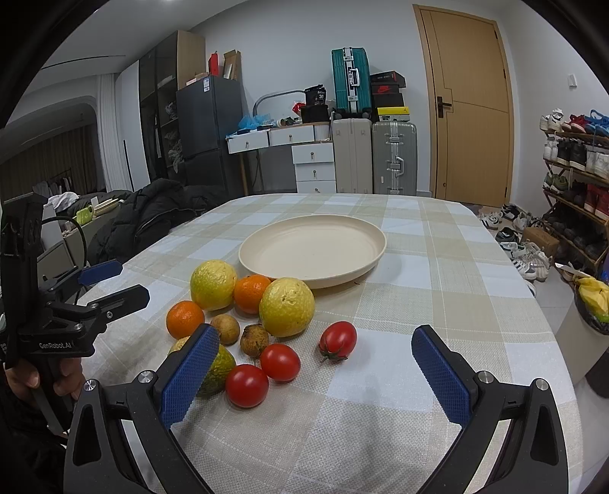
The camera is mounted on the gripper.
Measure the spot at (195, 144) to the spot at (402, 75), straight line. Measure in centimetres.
211.4 centimetres

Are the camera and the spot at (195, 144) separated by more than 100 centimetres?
yes

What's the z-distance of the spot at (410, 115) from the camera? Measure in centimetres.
173.1 centimetres

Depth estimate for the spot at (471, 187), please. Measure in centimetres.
188.1 centimetres

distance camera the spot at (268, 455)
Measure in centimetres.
10.3 centimetres

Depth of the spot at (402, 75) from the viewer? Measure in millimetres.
1539 millimetres

